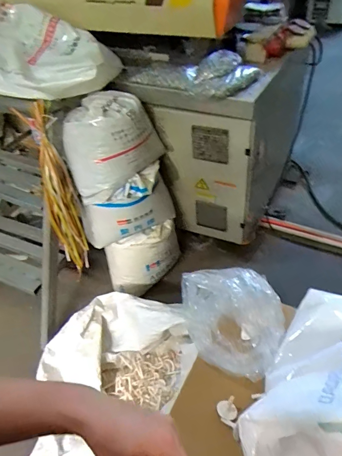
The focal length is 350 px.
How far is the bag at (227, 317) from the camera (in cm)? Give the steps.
Edge pixels: (235, 267), (236, 375)
Actual size ~ 20.5 cm
Size in the image = sqrt((236 - 235)**2 + (375 - 267)**2) = 108 px
Distance = focal length * actual size / size in the image = 350 * 20.5 / 108 = 66.4 cm
